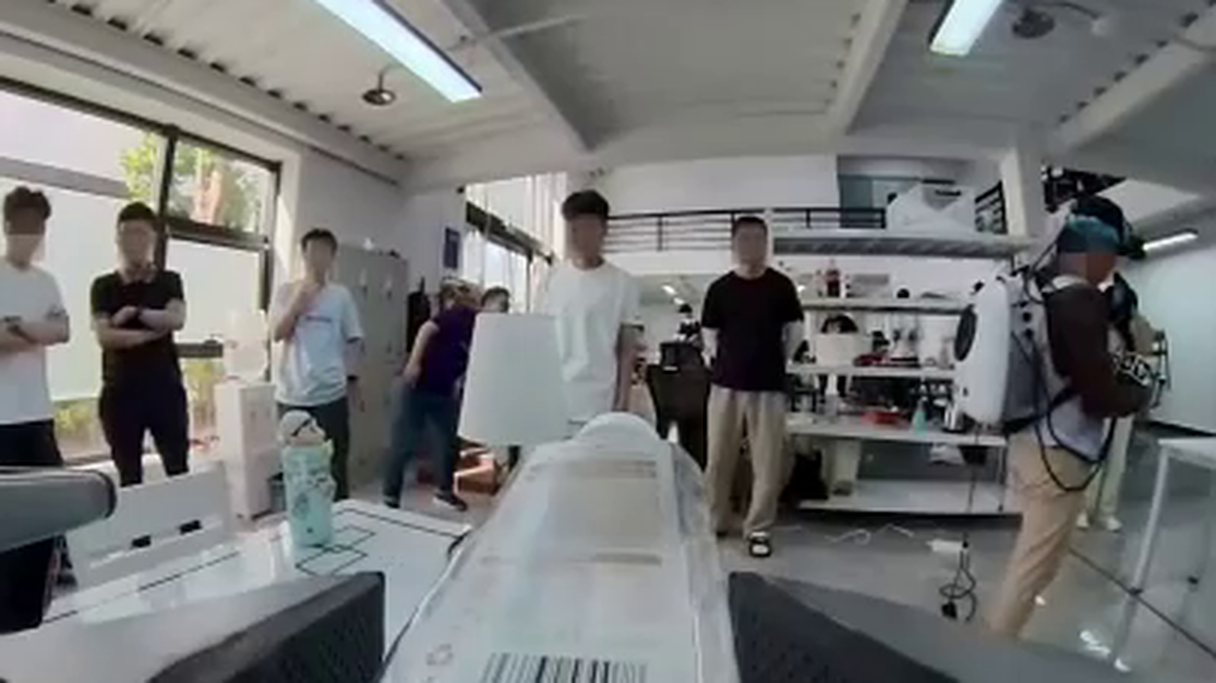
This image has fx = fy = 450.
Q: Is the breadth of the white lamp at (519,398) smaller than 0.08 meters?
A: No.
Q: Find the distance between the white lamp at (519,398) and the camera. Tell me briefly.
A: Around 0.606 meters.
